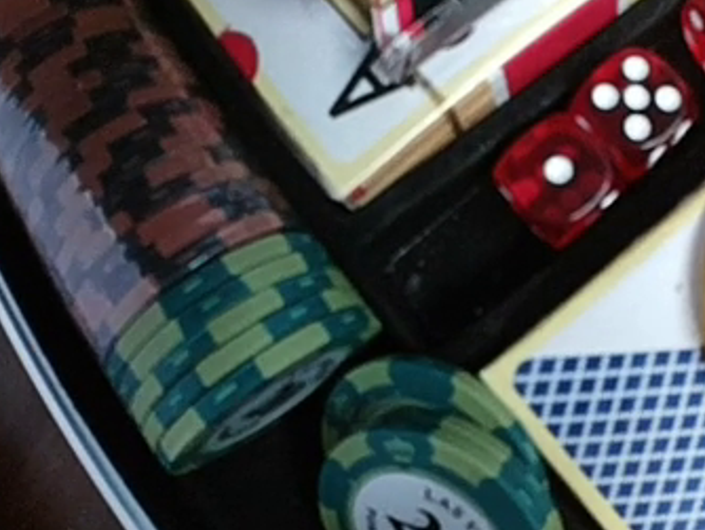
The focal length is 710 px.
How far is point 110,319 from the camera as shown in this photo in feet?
0.313

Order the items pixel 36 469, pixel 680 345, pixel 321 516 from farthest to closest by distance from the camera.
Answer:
pixel 36 469 > pixel 321 516 > pixel 680 345

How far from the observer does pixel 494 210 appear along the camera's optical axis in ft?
0.393

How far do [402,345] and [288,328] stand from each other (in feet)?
0.075

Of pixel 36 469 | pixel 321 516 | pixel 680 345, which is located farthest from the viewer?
pixel 36 469

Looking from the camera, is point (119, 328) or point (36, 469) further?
point (36, 469)

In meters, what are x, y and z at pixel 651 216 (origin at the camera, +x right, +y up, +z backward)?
(0.043, 0.007, -0.097)

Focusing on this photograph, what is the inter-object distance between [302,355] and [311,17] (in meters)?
0.055

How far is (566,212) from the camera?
0.336 feet

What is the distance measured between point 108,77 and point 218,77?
0.021m

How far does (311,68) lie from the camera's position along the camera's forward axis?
0.110 m

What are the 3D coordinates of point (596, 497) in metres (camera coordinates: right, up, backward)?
(0.033, -0.032, -0.091)

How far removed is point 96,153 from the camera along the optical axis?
0.099m

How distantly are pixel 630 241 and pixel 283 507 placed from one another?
0.069 meters

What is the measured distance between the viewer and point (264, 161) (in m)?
0.114

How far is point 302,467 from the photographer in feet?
0.380

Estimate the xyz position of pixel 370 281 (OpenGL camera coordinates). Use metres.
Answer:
(0.003, -0.003, -0.112)

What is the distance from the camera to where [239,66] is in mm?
115

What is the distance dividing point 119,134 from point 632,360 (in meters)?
0.080

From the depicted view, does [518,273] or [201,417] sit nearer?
[201,417]

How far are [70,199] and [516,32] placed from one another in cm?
7.0

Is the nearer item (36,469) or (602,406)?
(602,406)

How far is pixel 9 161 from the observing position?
4.17 inches
